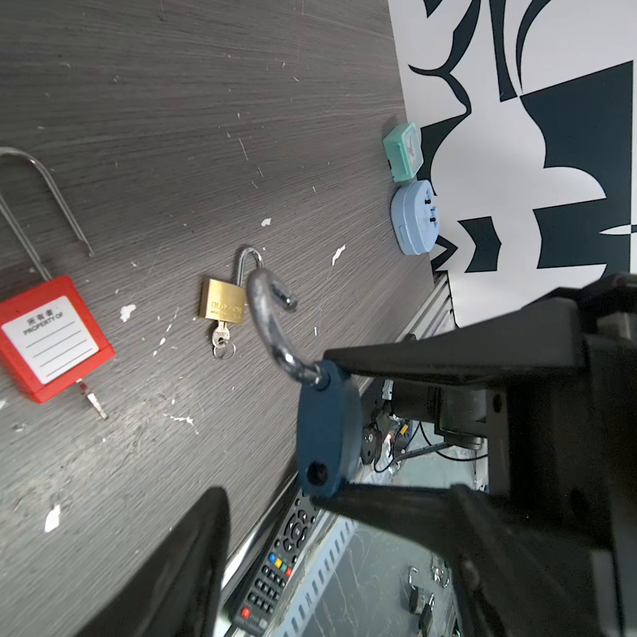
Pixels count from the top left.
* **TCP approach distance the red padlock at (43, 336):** 3.2 inches
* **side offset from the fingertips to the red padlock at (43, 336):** Left 5.2 inches
